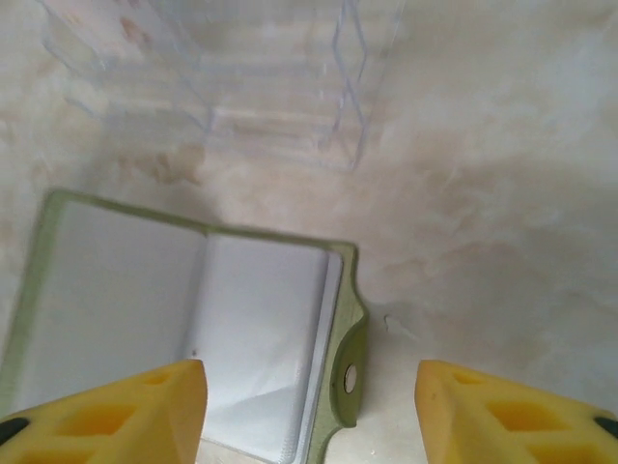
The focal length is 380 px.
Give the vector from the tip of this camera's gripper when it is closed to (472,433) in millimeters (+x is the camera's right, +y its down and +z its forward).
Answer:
(27, -2, -30)

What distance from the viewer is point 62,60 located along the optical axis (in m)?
0.31

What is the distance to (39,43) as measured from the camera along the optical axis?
13.17 inches

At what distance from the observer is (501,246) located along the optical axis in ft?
0.50

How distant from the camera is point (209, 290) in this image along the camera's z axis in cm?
19.4

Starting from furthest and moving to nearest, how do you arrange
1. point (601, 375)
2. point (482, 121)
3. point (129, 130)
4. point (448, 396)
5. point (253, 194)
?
point (129, 130)
point (253, 194)
point (482, 121)
point (601, 375)
point (448, 396)

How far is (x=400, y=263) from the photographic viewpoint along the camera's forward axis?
169 mm

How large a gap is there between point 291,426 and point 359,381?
1.52 inches

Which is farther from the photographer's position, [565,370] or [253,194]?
[253,194]

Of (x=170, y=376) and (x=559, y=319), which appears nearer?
(x=170, y=376)

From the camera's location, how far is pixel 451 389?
74mm

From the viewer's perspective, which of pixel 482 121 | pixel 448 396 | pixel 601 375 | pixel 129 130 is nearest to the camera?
pixel 448 396

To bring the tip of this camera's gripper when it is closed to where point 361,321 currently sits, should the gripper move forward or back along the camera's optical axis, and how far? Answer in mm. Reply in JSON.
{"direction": "forward", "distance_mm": 65}

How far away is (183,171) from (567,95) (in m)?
0.20

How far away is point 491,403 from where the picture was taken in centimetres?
7.0

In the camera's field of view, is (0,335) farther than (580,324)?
Yes

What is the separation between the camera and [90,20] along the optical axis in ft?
0.73

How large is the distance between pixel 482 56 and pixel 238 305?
16.3cm

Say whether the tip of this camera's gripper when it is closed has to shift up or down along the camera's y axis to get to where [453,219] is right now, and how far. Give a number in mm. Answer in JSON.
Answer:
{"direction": "up", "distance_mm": 42}

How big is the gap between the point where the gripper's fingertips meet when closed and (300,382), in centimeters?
7.9

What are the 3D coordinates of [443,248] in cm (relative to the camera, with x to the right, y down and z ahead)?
(5.8, 0.5, 16.2)

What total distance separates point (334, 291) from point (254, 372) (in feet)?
0.17

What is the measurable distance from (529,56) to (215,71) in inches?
6.84

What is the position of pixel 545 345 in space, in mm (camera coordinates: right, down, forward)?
(88, 41, 141)

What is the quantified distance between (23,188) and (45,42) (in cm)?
13.5

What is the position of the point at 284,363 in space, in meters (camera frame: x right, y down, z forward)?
(-0.011, 0.058, 0.171)

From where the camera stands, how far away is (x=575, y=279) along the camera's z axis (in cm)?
14.1
